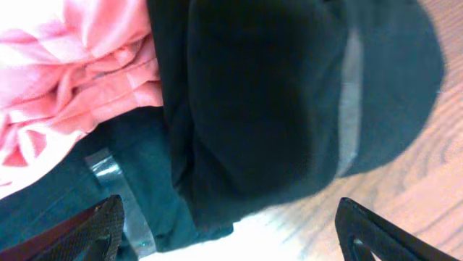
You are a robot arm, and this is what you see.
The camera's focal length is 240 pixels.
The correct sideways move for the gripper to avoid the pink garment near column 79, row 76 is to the right.
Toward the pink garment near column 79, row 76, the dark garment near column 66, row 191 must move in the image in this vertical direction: up.
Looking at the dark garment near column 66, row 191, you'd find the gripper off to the right in this shot.
